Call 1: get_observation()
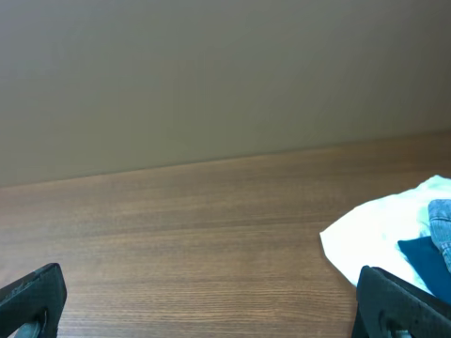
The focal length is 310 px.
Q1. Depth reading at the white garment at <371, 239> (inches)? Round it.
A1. 13 inches

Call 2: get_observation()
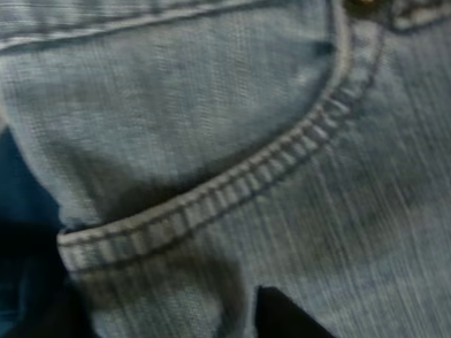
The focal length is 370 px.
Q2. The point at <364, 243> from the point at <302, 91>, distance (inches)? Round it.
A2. 2 inches

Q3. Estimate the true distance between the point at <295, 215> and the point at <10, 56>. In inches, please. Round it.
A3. 3 inches

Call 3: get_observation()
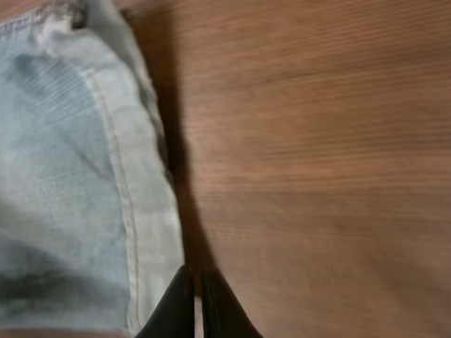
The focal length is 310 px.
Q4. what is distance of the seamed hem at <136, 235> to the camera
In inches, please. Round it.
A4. 7 inches

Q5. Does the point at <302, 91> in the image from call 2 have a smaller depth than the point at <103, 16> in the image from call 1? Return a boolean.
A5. True

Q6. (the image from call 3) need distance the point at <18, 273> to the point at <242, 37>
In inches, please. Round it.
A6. 10 inches

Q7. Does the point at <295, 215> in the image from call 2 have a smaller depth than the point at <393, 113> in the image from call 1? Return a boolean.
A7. True

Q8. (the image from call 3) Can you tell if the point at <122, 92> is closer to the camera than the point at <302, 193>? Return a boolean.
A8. False

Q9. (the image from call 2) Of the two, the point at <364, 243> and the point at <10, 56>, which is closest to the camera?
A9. The point at <10, 56>

